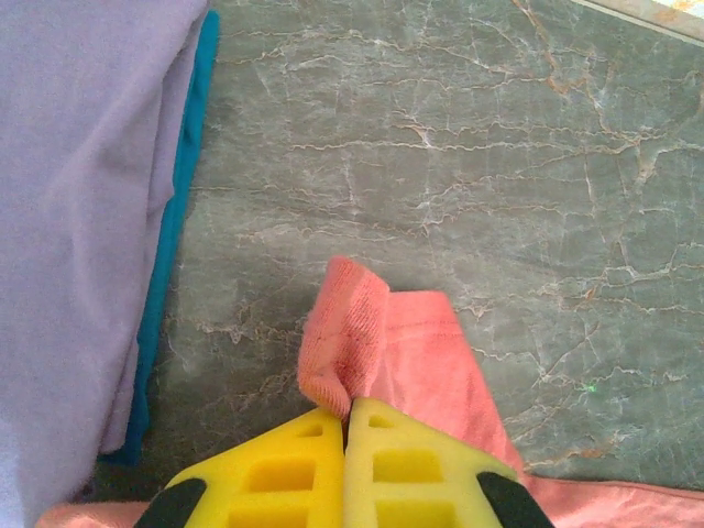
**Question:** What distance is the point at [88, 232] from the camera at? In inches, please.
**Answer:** around 5.8 inches

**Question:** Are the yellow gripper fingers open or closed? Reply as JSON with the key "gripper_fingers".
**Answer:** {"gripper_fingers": "closed"}

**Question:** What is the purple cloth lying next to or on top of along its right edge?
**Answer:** The purple cloth is lying on top of a teal cloth that shows along its right edge.

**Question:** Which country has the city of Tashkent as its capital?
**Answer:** Tashkent is the capital of Uzbekistan.

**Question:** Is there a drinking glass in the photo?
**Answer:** No, there isn't.

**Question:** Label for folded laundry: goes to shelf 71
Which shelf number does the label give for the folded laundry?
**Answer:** The label says the folded laundry goes to shelf 71.

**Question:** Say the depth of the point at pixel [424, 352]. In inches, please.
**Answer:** around 8.6 inches

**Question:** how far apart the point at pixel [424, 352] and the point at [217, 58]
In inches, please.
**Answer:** around 6.9 inches

